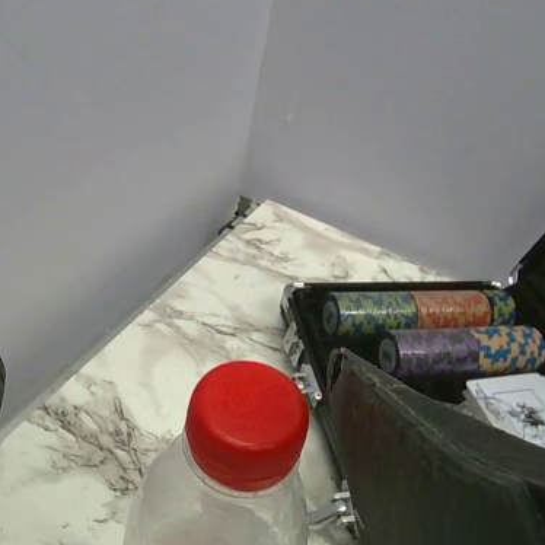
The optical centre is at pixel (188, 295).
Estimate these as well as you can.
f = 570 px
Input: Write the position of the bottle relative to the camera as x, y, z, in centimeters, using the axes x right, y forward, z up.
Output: 0.8, 16.2, -7.0
